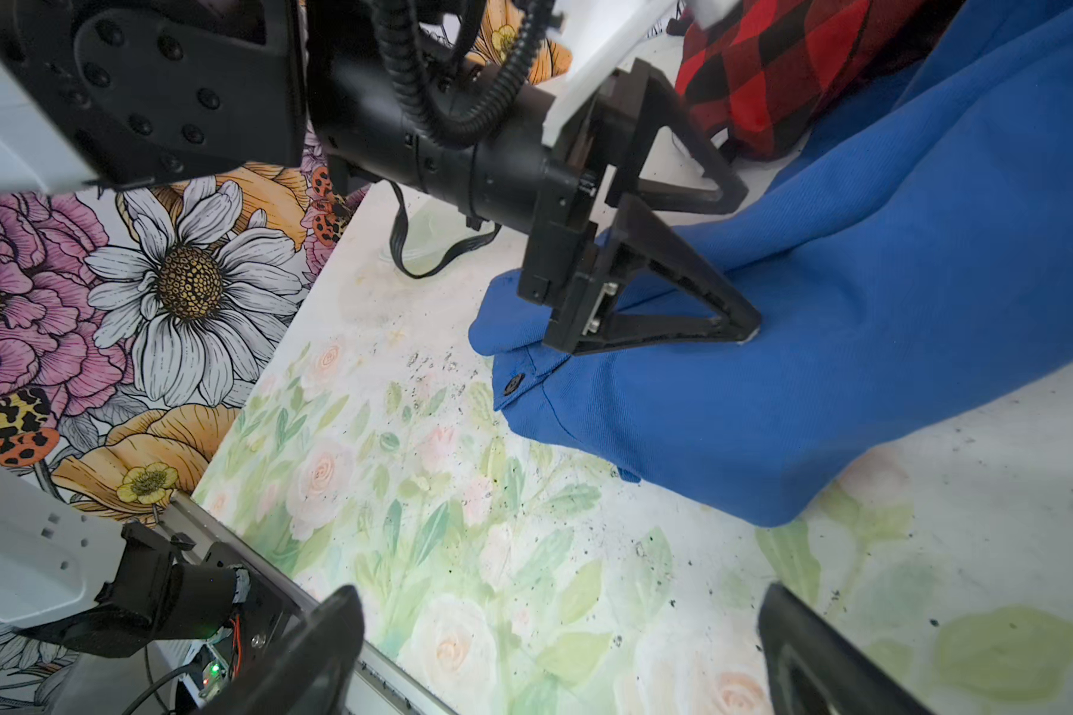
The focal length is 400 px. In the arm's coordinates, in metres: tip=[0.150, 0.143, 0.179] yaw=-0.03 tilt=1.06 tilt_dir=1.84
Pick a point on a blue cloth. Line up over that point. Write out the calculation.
Blue cloth: at (934, 261)
Going straight down, the gripper lands at: (699, 611)
Offset right in the image: about 0.120 m
Offset up in the image: about 0.099 m
Image right, in the arm's axes = (cos(yaw), sin(yaw)) = (cos(-0.03), sin(-0.03)) = (1.000, -0.030)
Image up, in the arm's axes = (-sin(yaw), cos(yaw)) = (0.030, 1.000)
Move = offset right * image right + offset up * image up = 0.120 * (1.000, -0.030) + 0.099 * (0.030, 1.000) = (0.123, 0.095) m
Target = tip + move = (0.150, 0.143) + (0.123, 0.095) = (0.273, 0.238) m
Distance to move = sqrt(0.123^2 + 0.095^2) = 0.155 m
Lined up before the move (within 0.02 m)? 0.155 >= 0.02, so no
